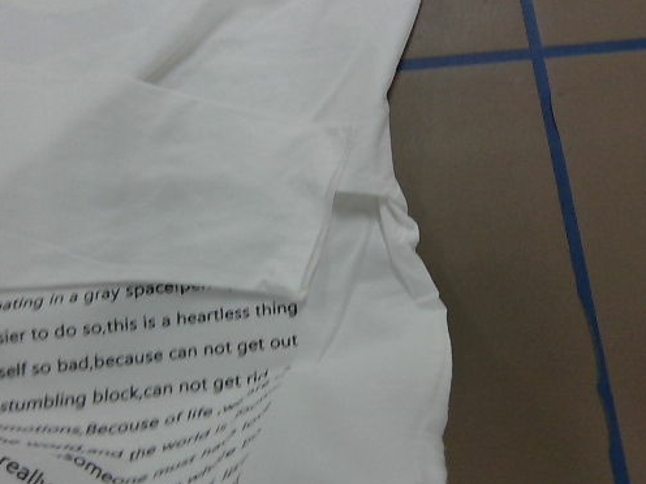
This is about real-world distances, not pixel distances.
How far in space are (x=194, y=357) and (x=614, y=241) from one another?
30.5 cm

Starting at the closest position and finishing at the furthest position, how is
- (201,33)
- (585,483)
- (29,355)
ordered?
(585,483)
(29,355)
(201,33)

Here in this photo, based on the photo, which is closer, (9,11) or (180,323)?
(180,323)

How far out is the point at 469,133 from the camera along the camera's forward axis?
1.482 ft

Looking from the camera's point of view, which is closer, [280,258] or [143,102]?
[280,258]

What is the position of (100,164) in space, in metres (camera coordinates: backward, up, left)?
(-0.451, 0.057, 0.163)

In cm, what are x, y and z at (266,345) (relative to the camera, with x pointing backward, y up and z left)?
(-40.7, -6.9, 3.8)

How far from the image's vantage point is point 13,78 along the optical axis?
47.6 centimetres

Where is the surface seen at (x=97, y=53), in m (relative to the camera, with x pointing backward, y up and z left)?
(-0.480, 0.148, 0.178)

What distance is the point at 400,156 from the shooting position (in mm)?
449

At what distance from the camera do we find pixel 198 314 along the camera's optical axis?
1.369ft

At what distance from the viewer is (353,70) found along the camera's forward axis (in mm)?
465

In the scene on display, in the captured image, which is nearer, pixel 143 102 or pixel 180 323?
pixel 180 323

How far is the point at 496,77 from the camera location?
1.518ft

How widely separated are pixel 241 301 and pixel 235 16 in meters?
0.233

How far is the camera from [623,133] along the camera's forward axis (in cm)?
44.6

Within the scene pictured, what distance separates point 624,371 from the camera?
0.402m

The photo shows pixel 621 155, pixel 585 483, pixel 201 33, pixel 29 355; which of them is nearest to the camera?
pixel 585 483

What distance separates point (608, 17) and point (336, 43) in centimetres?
22.1

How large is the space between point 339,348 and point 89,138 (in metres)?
0.243

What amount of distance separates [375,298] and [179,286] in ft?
0.447

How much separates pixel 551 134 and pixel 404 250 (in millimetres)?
148

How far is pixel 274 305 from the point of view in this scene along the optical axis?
0.416 m
